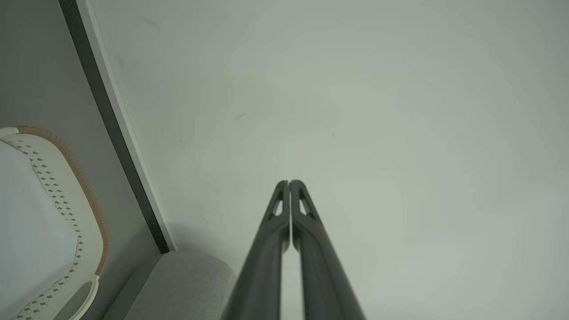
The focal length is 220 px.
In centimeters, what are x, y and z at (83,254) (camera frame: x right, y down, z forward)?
(-39.2, 16.5, 40.4)

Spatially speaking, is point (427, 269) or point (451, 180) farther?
point (427, 269)

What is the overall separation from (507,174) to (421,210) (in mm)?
253

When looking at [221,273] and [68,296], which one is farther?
[221,273]

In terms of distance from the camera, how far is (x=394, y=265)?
835 mm

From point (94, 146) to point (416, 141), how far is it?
0.842 meters

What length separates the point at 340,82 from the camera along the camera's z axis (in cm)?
50.5

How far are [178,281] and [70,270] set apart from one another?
0.882ft

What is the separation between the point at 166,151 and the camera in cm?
61.5

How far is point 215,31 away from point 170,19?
0.316 ft

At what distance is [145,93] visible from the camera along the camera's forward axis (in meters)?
0.530

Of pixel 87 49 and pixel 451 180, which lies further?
pixel 451 180

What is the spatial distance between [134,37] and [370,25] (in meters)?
0.514

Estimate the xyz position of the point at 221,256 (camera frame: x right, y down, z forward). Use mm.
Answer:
(-248, 341, 848)

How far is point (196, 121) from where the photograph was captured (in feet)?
1.851

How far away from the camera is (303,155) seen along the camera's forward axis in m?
0.607

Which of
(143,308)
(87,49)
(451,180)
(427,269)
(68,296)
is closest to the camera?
(68,296)

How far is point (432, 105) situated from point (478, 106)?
0.115 meters

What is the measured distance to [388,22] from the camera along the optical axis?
17.26 inches

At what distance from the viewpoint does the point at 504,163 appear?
0.583 meters

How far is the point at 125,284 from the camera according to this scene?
0.647 metres

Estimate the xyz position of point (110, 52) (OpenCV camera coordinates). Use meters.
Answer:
(-0.404, -0.273, 0.482)

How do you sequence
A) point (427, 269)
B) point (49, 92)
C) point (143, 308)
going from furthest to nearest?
point (427, 269) → point (143, 308) → point (49, 92)
